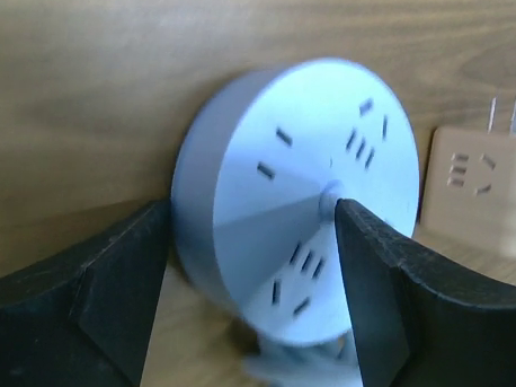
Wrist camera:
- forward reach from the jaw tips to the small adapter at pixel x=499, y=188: 3.7 centimeters.
